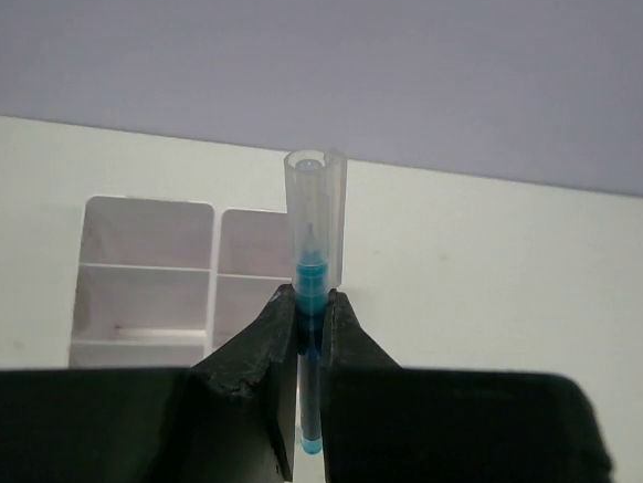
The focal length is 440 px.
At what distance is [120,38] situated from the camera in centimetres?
44.9

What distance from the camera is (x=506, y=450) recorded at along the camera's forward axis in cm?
3.0

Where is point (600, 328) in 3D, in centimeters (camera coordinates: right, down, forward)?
(32.8, 10.2, 49.6)

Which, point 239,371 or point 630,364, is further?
point 630,364

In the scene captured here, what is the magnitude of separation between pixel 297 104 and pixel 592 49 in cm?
32.3

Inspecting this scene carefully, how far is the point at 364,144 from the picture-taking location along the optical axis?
56.3 cm

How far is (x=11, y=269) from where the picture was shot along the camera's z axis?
418mm

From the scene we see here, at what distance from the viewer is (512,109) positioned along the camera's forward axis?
51.7 centimetres

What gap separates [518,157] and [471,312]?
238 mm

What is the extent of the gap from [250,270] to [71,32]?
32.1cm

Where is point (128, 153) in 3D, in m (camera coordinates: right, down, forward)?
(-0.233, -0.107, 0.530)

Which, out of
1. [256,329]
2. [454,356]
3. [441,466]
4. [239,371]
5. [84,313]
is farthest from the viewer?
[454,356]

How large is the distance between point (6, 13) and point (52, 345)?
0.324 metres

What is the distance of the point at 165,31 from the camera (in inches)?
17.44

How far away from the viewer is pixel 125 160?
0.522 meters

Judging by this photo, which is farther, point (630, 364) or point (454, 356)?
point (630, 364)

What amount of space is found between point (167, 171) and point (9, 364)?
0.256 metres

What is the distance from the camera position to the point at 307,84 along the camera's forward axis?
492 millimetres

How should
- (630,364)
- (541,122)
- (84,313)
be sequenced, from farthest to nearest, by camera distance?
(541,122) > (630,364) > (84,313)

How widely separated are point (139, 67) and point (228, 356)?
478mm

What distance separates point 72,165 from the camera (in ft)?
1.657

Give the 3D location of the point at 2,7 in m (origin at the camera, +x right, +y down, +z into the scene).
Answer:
(-0.306, -0.224, 0.426)

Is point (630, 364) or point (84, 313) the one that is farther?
point (630, 364)
